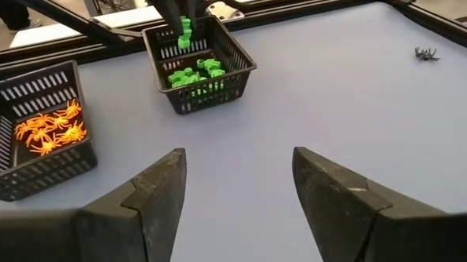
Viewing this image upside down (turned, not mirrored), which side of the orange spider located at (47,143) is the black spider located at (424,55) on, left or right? left
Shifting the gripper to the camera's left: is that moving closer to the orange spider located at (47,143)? yes
